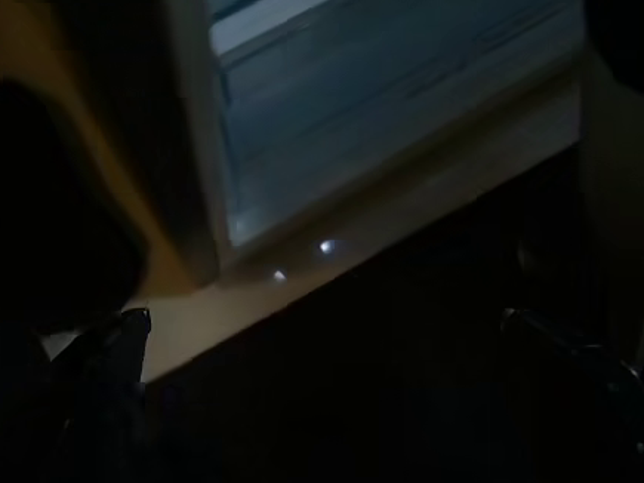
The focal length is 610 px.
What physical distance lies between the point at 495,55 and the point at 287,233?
0.728ft

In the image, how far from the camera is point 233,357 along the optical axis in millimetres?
516

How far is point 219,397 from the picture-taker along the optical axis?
506mm

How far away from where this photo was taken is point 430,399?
1.735 feet

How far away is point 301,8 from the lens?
317 millimetres

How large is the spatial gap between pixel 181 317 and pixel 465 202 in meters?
0.281

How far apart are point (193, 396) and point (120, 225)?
0.163 meters

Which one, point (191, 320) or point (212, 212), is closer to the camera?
point (212, 212)

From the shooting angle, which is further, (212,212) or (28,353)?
(28,353)

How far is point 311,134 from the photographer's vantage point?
427mm

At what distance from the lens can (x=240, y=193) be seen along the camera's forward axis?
1.400 feet

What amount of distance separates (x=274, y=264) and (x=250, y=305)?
1.67 inches

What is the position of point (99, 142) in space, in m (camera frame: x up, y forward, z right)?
(0.089, 0.537, -0.200)

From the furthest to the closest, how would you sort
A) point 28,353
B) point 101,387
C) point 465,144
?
point 465,144 → point 28,353 → point 101,387

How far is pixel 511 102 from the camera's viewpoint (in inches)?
22.87

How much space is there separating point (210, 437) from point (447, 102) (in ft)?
1.118

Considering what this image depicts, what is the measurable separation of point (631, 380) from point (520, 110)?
0.549m

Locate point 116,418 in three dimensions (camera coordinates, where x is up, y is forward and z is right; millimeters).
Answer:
(-27, 89, -31)

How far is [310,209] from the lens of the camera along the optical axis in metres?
0.517

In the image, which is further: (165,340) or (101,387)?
(165,340)

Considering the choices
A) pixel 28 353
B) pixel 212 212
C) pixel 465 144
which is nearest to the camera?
pixel 212 212

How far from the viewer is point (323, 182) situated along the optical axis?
491 mm

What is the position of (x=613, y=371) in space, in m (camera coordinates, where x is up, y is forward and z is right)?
(-0.018, 0.083, 0.040)
